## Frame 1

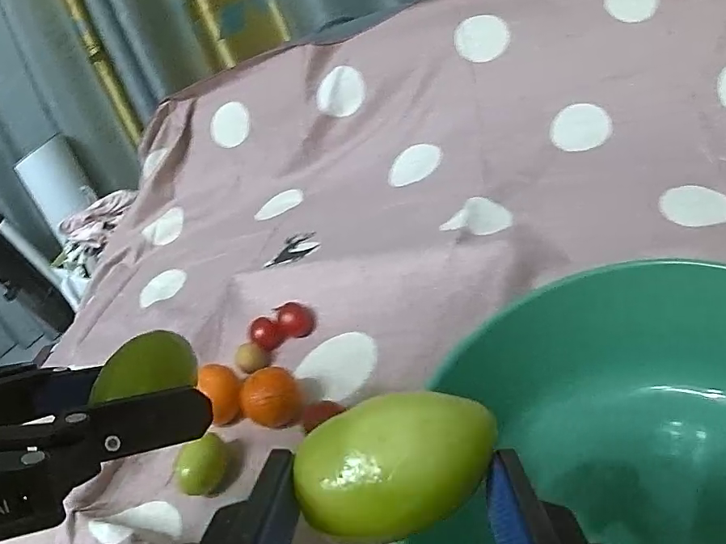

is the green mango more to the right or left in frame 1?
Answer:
left
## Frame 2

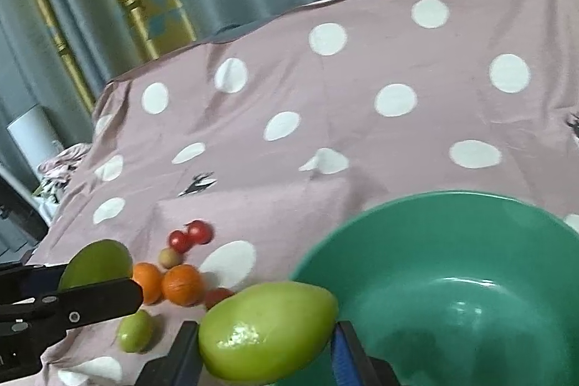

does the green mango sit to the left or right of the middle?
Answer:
left
